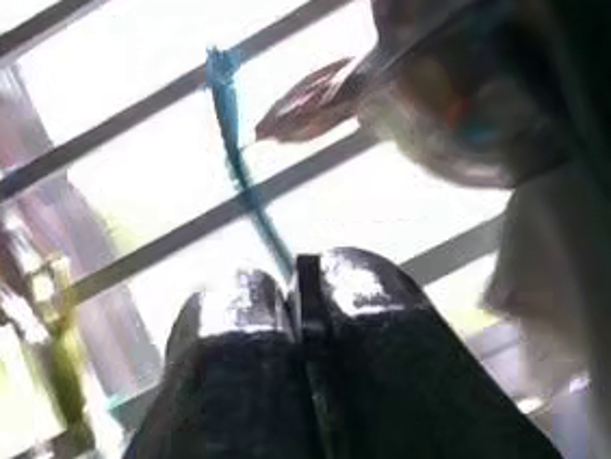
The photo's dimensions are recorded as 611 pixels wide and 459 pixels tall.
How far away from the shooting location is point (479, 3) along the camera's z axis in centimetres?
41.7

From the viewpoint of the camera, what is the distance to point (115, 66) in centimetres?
71.1

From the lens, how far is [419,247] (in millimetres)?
638

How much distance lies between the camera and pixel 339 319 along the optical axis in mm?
76

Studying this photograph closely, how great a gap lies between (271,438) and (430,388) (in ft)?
0.044

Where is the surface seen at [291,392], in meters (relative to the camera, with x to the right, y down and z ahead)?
(-0.001, 0.013, 0.068)

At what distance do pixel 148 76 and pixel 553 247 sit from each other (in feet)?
1.279

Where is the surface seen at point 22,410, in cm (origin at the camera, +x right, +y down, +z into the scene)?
(-22.7, 14.5, 67.4)

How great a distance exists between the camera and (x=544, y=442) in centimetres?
6.8

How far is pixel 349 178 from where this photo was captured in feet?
2.116

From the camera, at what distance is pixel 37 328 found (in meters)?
0.668

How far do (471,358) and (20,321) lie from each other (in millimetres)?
646

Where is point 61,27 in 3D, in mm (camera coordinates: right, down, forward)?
(-202, -167, 721)

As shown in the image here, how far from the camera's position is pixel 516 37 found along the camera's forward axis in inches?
16.11

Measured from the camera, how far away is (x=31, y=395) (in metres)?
0.666

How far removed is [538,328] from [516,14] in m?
0.155
